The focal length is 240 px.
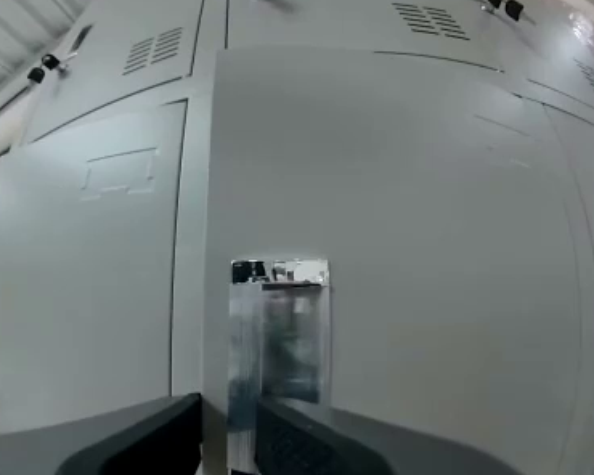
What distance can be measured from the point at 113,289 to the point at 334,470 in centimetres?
15.6

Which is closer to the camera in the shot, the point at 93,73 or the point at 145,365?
the point at 145,365

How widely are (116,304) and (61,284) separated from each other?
5.6 cm

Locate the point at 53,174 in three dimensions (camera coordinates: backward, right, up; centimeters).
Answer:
(-15.1, -21.3, 6.9)

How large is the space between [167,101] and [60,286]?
0.173 m

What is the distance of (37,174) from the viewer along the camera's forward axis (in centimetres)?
15.1

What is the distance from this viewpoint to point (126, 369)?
111 millimetres

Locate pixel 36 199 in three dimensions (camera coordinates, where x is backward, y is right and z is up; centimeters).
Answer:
(-14.2, -23.0, 4.6)

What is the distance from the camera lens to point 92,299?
12.2 centimetres

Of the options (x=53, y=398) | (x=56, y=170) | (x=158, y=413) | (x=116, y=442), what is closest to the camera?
(x=116, y=442)

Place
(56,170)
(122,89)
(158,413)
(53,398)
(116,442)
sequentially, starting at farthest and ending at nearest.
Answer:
(122,89) > (56,170) > (53,398) > (158,413) > (116,442)

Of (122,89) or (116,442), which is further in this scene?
(122,89)

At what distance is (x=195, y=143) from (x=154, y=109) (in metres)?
0.061

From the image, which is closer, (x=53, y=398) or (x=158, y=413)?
(x=158, y=413)

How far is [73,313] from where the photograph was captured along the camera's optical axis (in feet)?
0.384

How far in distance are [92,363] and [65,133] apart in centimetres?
22.6

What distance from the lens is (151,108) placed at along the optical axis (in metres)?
0.172

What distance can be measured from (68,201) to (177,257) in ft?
0.394

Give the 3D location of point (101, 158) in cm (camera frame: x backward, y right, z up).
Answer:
(-15.6, -15.4, 7.3)

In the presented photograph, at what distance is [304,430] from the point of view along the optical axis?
0.207ft

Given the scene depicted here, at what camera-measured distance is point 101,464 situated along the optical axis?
0.087 feet

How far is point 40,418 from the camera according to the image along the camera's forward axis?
0.086 meters

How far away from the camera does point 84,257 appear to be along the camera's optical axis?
0.427 ft
